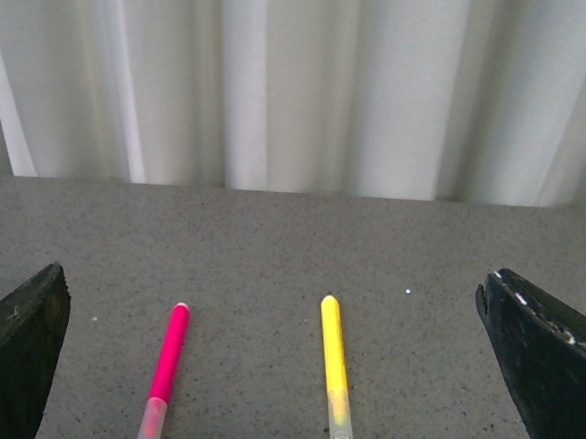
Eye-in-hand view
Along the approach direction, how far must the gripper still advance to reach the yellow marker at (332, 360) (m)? 0.222 metres
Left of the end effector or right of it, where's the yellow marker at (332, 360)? right
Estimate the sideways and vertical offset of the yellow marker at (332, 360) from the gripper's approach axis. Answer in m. right by 0.080 metres / down by 0.284 metres
